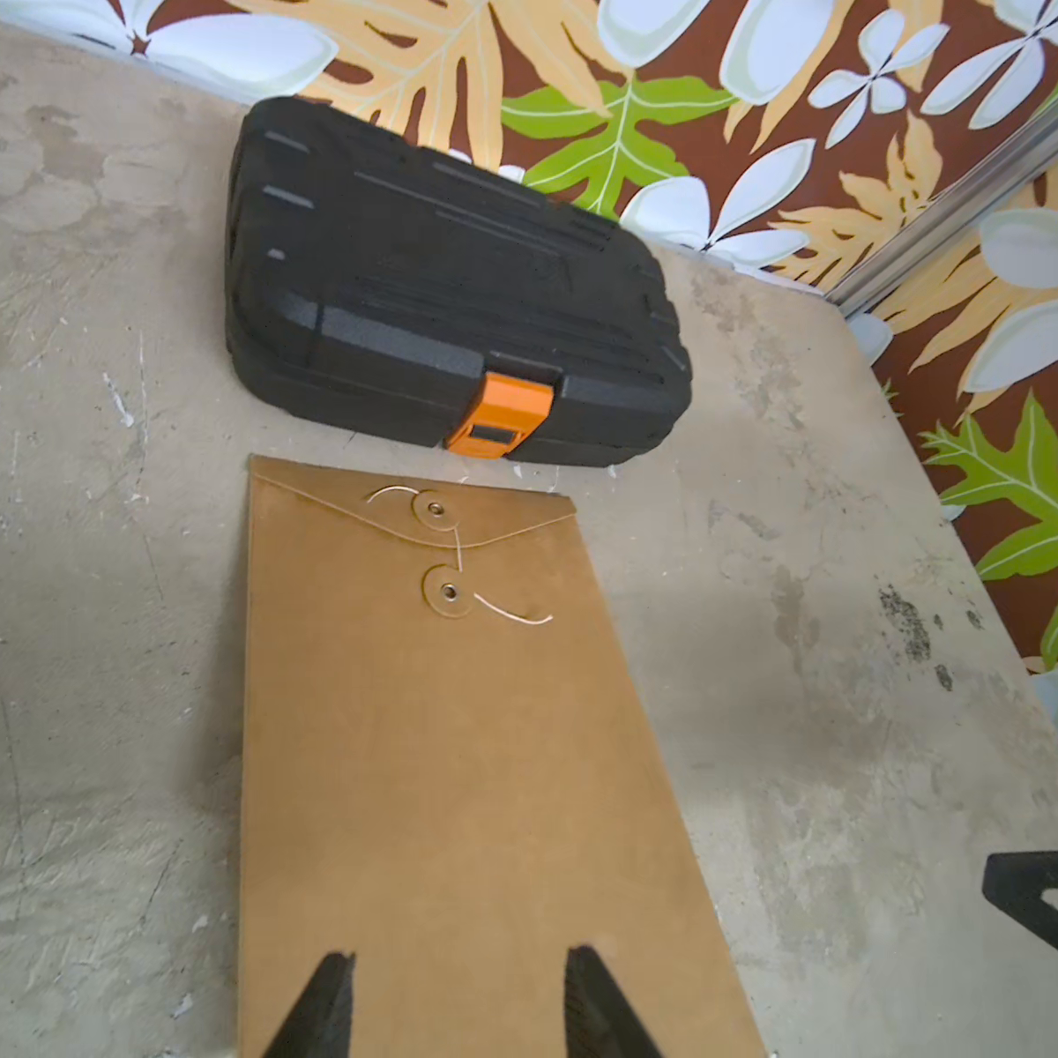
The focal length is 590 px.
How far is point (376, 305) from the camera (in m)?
0.239
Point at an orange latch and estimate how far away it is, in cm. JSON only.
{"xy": [513, 406], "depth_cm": 27.3}
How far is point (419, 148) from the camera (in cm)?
29.5
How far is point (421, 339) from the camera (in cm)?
24.4
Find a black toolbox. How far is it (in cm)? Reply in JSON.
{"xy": [443, 306], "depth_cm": 25.6}
